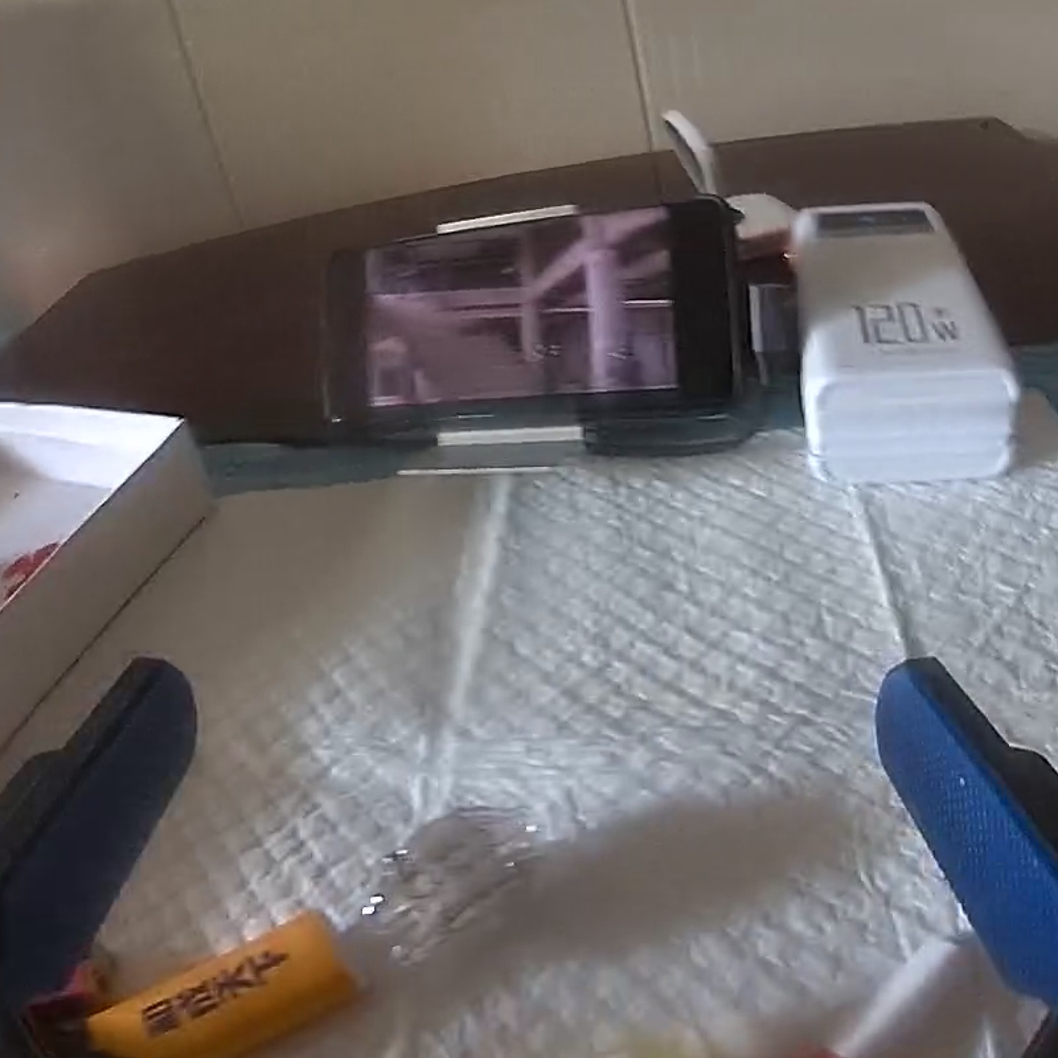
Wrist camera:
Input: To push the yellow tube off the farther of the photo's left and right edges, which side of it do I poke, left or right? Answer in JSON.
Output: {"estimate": "left"}
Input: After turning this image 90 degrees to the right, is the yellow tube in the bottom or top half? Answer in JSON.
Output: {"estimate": "top"}
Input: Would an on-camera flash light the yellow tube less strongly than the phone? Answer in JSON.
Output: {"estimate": "no"}
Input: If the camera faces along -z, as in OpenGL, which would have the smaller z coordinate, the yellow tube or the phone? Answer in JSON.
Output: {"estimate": "the phone"}
